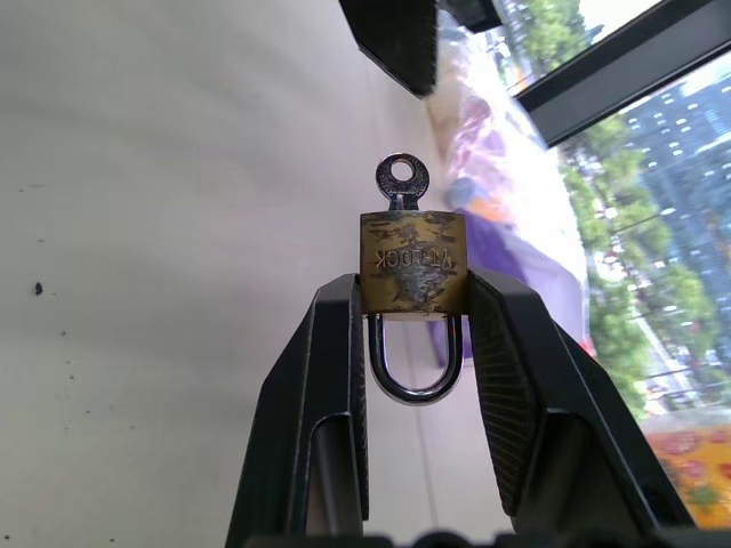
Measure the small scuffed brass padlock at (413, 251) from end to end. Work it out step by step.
Physical size ≈ 6.2 cm
Edge pixels: (413, 156), (413, 403)
Size in the image = 403 − 156 = 247 px
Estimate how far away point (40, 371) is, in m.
0.130
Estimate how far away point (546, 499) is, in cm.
6.5
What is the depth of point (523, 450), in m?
0.065
